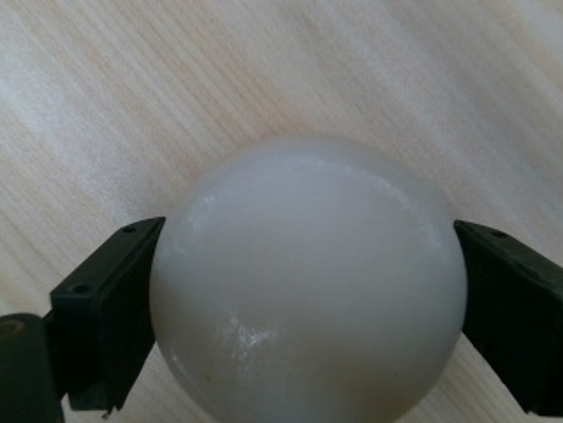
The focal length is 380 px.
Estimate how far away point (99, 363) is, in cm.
6.5
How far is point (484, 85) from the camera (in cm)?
10.3
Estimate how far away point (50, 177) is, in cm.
10.5
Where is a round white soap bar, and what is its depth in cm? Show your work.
Position in the image: (308, 281)
Edges: (152, 279), (465, 279)
Apparent size = 465 - 152 = 313 px
True size ≈ 6.3 cm
Distance = focal length * true size / apparent size = 380 * 6.3 / 313 = 7.6 cm
